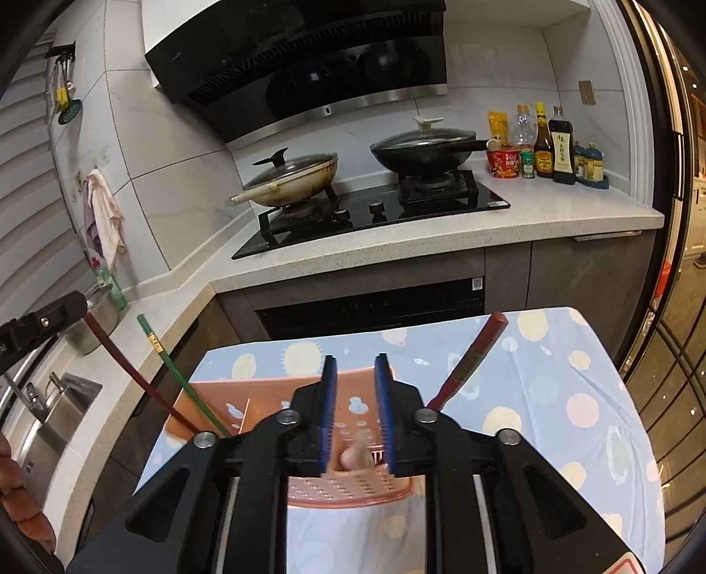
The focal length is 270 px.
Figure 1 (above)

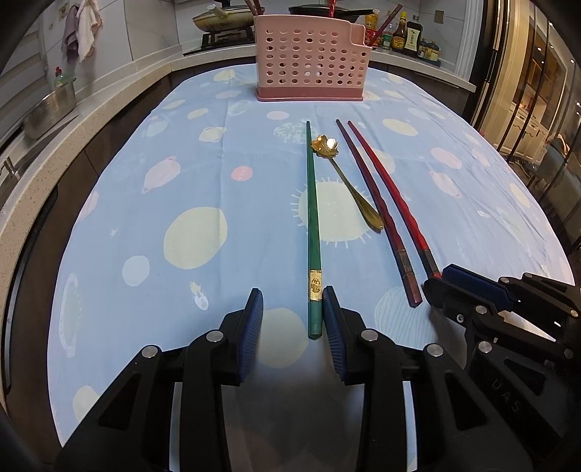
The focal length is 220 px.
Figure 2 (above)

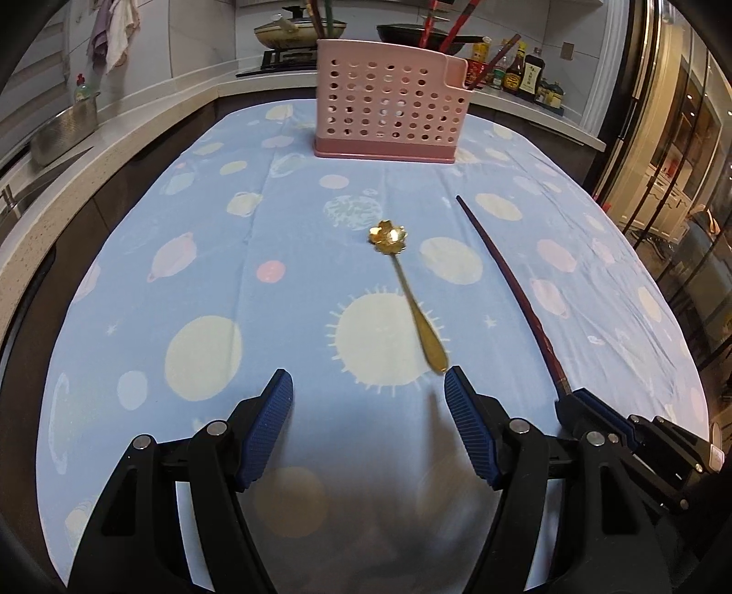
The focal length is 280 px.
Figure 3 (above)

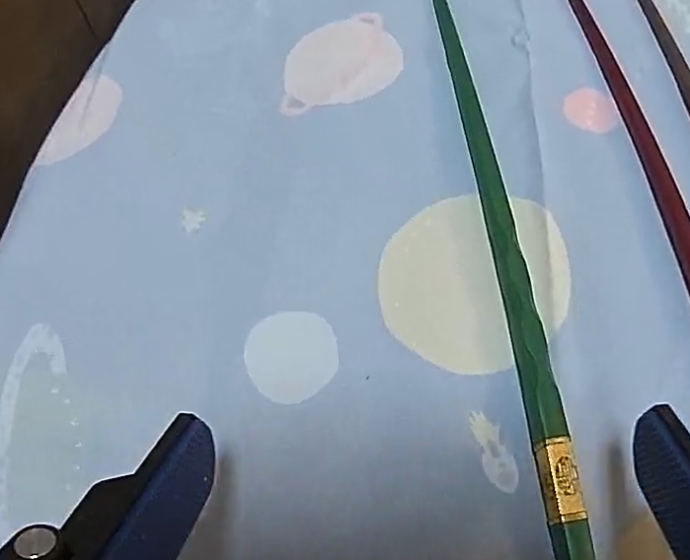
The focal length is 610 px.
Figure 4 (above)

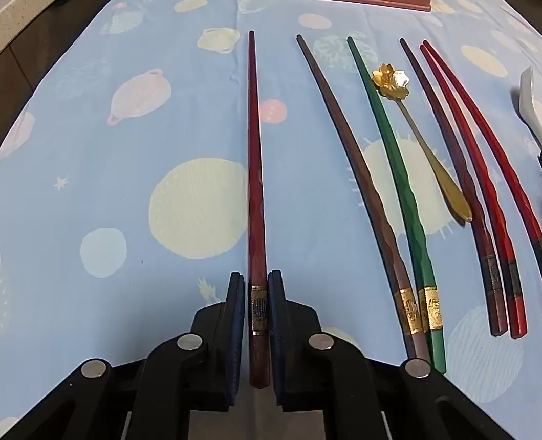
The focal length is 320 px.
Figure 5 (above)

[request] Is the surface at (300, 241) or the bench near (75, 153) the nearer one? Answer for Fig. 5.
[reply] The surface at (300, 241).
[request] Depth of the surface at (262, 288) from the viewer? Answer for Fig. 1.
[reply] 0.66 m.
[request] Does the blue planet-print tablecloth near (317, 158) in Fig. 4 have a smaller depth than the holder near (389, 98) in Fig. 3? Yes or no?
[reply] Yes.
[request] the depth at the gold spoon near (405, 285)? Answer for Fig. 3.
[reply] 0.19 m.
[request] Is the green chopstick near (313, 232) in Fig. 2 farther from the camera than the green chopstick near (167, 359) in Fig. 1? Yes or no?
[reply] No.
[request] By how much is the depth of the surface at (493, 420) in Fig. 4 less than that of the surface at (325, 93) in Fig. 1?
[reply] 0.63 m.
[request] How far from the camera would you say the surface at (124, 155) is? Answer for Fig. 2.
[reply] 0.23 m.
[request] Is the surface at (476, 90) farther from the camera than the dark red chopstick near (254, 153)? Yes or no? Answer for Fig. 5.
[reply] Yes.
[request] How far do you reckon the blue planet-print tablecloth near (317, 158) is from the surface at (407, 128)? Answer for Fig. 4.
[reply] 0.03 m.
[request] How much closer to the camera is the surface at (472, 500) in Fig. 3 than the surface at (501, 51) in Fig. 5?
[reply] 0.15 m.
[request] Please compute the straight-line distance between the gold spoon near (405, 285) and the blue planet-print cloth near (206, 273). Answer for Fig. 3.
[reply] 0.14 m.
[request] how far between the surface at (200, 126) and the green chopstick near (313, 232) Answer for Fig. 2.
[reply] 0.22 m.
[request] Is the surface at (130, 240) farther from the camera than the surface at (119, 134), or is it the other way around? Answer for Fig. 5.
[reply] The surface at (119, 134).
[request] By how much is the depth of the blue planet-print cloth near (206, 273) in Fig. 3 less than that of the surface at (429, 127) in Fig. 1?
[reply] 0.46 m.
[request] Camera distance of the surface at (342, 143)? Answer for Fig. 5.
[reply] 0.17 m.
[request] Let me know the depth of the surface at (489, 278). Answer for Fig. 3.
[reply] 0.20 m.
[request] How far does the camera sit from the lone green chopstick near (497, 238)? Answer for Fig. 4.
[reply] 0.16 m.
